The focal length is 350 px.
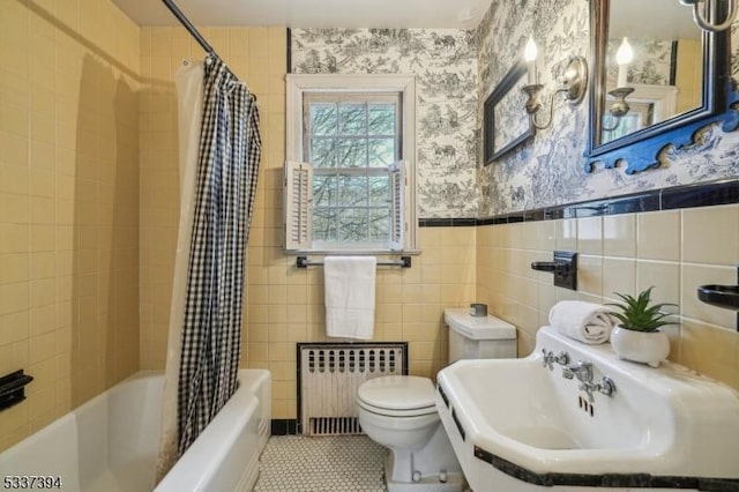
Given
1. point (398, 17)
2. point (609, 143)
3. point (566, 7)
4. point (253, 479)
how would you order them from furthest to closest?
point (398, 17), point (253, 479), point (566, 7), point (609, 143)

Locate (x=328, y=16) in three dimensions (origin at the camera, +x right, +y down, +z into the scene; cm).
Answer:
(-23, -129, 199)

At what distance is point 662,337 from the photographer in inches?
30.5

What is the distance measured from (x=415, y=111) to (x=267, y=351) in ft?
5.53

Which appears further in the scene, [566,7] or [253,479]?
[253,479]

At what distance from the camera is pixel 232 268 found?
165 cm

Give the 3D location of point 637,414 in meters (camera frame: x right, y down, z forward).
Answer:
(0.57, 0.35, 0.75)

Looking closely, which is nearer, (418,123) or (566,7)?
(566,7)

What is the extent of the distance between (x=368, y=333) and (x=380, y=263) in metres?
0.40

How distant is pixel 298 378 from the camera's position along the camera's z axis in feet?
6.94

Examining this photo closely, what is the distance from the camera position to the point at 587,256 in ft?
3.66

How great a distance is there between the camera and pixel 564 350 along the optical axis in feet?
3.34

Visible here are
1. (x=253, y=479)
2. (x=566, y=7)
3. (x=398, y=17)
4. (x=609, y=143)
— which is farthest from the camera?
(x=398, y=17)

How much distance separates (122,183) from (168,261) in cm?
49

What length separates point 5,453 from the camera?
1188 millimetres

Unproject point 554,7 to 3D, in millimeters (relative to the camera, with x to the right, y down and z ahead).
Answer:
(687, -884, 1311)

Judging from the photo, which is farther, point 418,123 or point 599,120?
point 418,123

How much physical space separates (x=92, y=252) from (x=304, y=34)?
5.40ft

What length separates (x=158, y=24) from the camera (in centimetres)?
208

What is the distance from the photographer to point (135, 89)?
2.04m

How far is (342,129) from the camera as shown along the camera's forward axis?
2236 millimetres

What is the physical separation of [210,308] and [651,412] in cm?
146

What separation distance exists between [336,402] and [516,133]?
1.75 metres
